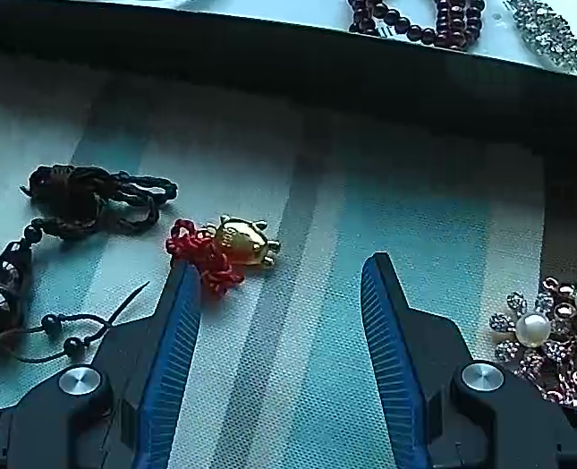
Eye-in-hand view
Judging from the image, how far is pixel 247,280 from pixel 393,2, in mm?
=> Roughly 116 millimeters in a straight line.
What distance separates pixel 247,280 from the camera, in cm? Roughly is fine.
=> 15 centimeters, roughly.
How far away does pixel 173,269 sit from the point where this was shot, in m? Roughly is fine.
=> Approximately 0.11 meters.
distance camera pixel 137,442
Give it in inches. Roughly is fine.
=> The camera is 3 inches from pixel 137,442.
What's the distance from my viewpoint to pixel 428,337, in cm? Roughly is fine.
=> It's about 9 centimeters away.
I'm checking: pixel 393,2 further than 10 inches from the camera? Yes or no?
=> No.
